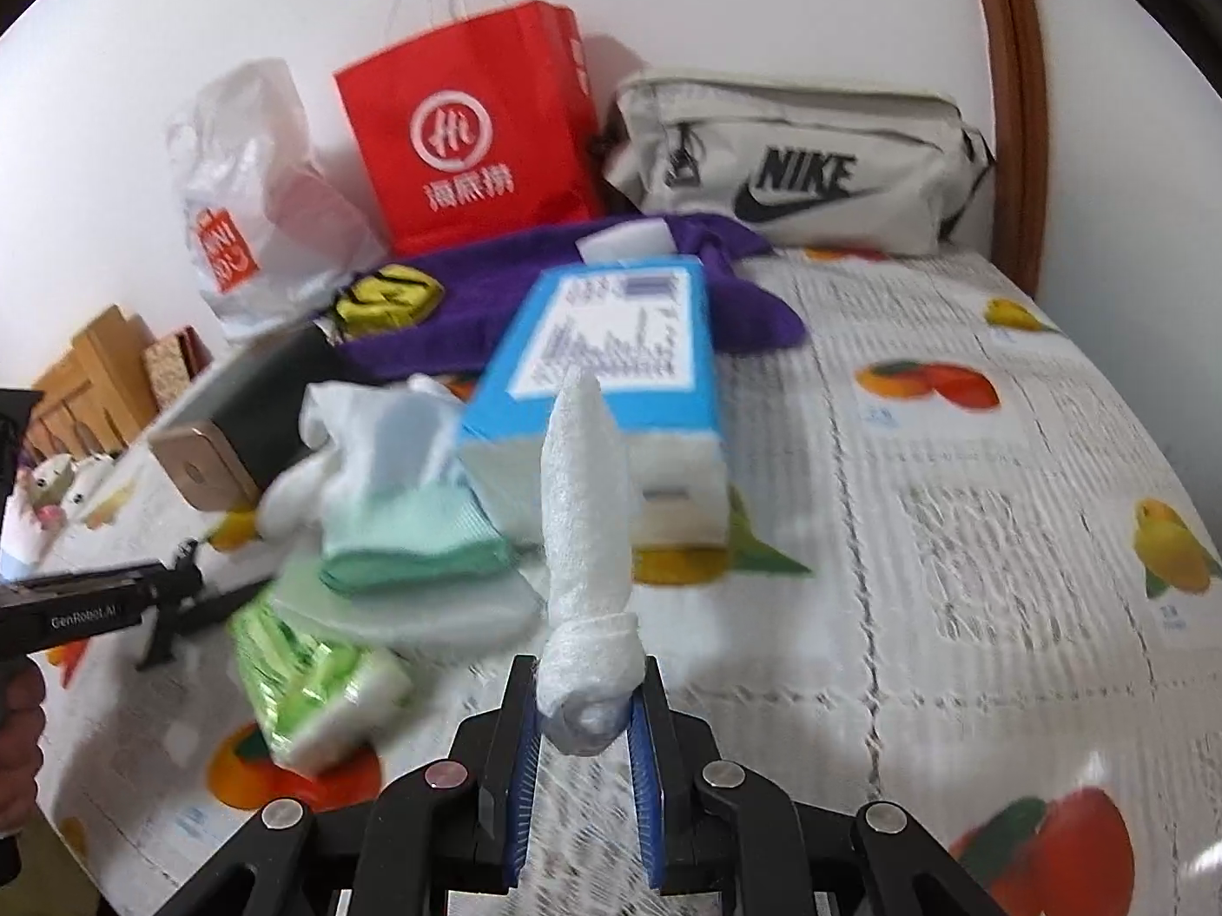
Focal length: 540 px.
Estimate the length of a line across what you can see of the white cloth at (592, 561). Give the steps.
Actual size: about 8.4 cm
Edges: (589, 755), (596, 382)
Apparent size = sqrt((596 - 589)^2 + (755 - 382)^2) = 373 px
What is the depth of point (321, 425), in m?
0.26
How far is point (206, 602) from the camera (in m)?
0.22
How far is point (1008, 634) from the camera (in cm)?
13.8
